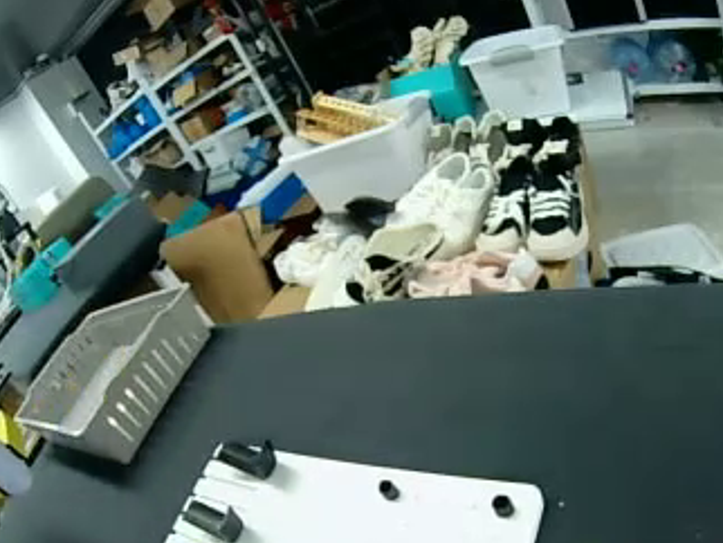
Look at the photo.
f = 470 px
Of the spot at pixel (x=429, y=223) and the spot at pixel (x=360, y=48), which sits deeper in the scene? The spot at pixel (x=360, y=48)
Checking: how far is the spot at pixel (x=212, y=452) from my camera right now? 42.6 centimetres
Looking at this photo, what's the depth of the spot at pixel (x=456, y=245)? 92.8 centimetres
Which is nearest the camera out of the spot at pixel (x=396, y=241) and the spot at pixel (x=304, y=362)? The spot at pixel (x=304, y=362)
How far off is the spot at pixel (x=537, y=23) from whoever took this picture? 261.9 centimetres
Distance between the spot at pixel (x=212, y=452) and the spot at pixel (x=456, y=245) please 64.6 centimetres
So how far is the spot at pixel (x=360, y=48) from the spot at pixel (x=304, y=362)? 380.1 centimetres
